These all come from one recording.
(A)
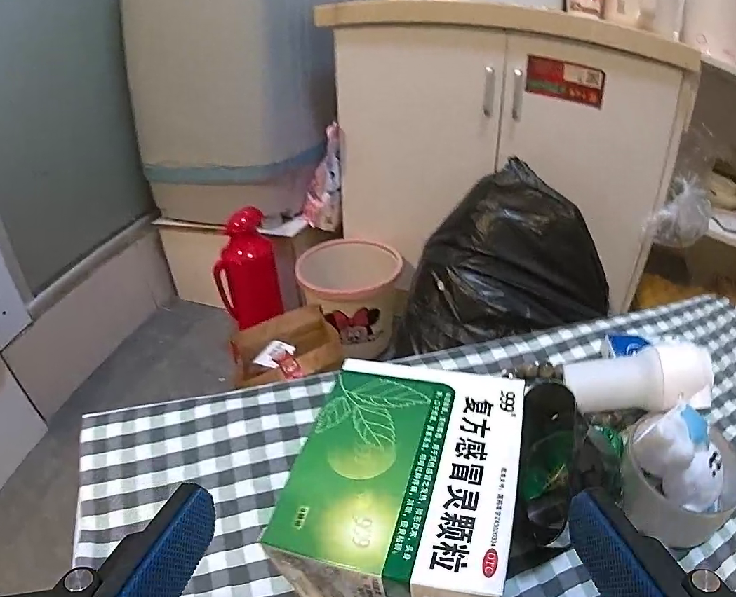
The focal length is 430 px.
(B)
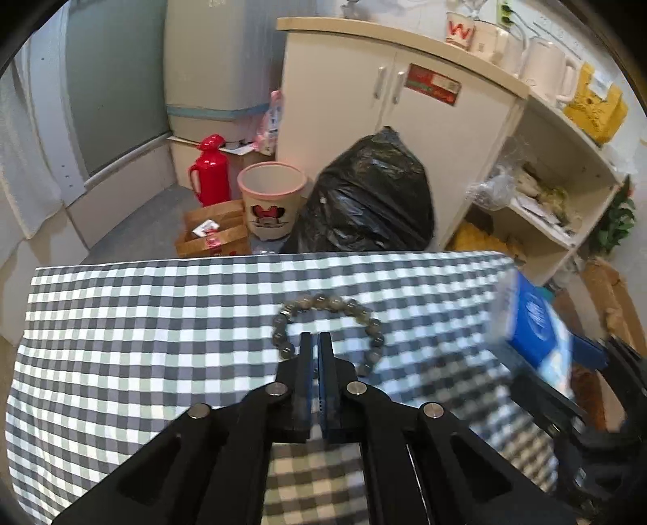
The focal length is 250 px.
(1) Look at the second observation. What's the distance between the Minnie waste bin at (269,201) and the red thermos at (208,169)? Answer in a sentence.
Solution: The distance from the Minnie waste bin at (269,201) to the red thermos at (208,169) is 24.7 centimetres.
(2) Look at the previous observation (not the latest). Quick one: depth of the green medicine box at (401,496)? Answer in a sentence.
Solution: The range from the camera to the green medicine box at (401,496) is 12.5 centimetres.
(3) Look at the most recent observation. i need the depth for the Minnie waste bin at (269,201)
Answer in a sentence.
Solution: Along the camera's viewing axis, the Minnie waste bin at (269,201) is 76.2 centimetres out.
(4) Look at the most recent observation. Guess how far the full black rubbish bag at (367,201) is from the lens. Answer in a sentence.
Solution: The full black rubbish bag at (367,201) has a depth from the camera of 64.9 centimetres.
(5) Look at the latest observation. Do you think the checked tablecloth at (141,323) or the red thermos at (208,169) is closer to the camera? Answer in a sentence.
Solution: Of the two, the checked tablecloth at (141,323) and the red thermos at (208,169), the one nearest the camera is the checked tablecloth.
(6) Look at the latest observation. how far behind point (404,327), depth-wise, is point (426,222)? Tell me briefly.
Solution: Depth-wise, point (426,222) exceeds point (404,327) by 44.4 centimetres.
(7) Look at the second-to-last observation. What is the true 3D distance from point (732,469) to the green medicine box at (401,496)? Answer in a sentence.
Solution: A straight line from point (732,469) to the green medicine box at (401,496) would be 20.7 centimetres long.
